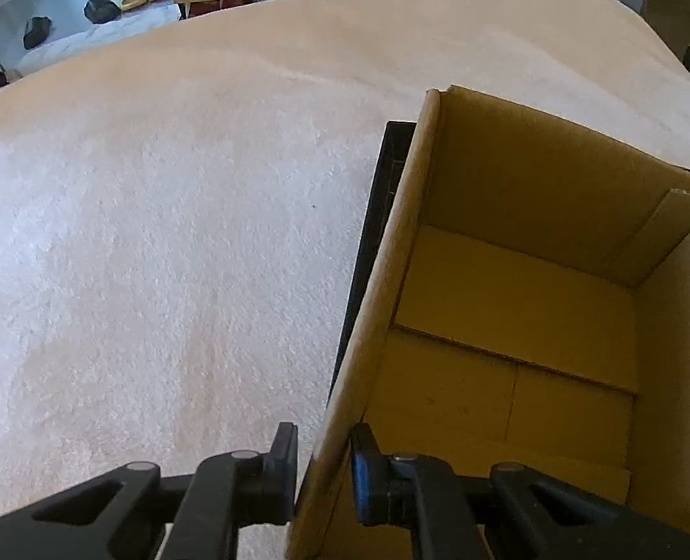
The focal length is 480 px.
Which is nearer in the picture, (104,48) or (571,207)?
(571,207)

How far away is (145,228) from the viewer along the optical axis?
0.962 feet

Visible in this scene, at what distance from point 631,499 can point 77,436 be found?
10.94 inches

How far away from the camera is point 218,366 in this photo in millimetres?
235

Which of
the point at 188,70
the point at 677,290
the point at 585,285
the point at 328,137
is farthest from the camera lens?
the point at 188,70

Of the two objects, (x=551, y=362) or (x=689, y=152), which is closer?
(x=551, y=362)

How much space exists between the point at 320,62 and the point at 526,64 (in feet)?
0.571

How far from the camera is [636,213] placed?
0.194m

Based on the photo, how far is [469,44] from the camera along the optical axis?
375 millimetres

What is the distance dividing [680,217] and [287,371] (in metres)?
0.206

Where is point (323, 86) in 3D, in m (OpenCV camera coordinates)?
(-0.016, -0.153, 0.355)

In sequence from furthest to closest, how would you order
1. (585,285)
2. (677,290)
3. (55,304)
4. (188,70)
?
(188,70), (55,304), (585,285), (677,290)

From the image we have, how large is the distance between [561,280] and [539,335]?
35 millimetres

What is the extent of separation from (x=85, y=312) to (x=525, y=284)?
253 mm

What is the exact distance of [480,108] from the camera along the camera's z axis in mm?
180

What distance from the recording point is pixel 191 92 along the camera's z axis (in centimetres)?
36.9

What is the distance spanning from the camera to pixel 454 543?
0.063 metres

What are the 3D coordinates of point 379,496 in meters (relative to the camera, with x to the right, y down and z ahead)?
(0.007, 0.044, 0.090)

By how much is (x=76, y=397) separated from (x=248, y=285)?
0.118 meters

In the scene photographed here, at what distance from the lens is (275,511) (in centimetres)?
9.1

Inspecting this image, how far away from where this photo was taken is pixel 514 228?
0.230 meters

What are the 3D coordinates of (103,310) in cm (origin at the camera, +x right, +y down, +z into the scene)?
(-14.5, 1.6, 26.0)

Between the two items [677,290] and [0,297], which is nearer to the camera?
[677,290]
